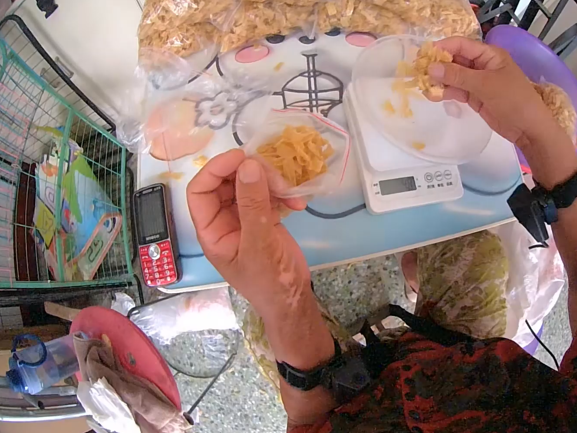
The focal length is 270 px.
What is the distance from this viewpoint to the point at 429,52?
0.621ft

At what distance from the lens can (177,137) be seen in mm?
334

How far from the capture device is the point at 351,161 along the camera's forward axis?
1.051 feet

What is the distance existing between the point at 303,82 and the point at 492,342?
43.2 cm

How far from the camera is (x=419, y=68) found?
209mm

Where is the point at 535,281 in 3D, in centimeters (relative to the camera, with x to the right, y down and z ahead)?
(39.9, 11.4, 29.1)

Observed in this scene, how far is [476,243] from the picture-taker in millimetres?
335

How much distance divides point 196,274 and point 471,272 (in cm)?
39.2

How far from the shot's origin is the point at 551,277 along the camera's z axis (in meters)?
0.379

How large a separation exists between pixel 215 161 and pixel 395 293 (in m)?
0.794

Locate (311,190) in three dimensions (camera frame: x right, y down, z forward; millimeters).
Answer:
(16, -19, 196)

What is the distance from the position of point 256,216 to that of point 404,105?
243 mm

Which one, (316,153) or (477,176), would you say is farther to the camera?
(477,176)

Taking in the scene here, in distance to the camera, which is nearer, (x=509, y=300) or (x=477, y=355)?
(x=477, y=355)

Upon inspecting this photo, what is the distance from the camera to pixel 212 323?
2.337 ft

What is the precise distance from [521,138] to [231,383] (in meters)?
1.002

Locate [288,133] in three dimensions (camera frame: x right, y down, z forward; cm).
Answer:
(-0.2, -6.9, 21.8)

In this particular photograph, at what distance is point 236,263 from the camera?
0.606 ft

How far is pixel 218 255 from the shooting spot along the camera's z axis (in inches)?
7.35

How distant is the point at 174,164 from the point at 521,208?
417mm

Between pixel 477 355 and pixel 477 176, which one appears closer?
pixel 477 355
